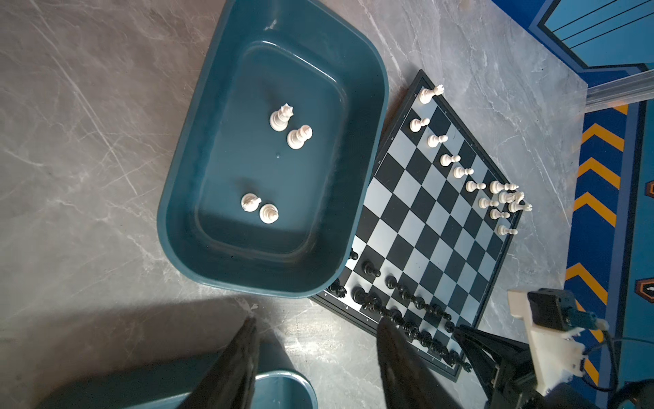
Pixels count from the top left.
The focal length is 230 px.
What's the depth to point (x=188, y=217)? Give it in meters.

approximately 0.220 m

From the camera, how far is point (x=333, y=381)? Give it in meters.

approximately 0.300 m

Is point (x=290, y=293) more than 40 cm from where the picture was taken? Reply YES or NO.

NO

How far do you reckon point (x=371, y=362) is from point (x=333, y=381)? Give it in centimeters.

approximately 5.9 cm

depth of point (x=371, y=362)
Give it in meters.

approximately 0.323 m

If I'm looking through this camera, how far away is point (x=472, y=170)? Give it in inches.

approximately 13.0 in

